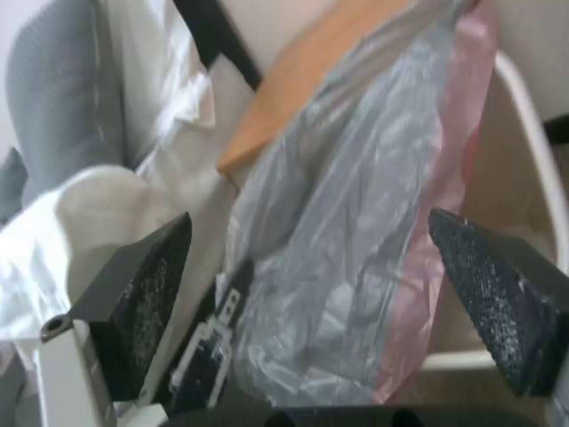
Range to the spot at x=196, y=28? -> Around 69 cm.
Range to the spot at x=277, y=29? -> Around 71 cm.
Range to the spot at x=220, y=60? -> Around 71 cm.
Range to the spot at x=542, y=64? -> Around 55 cm.
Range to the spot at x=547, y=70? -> Around 55 cm.
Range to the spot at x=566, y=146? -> Around 60 cm.
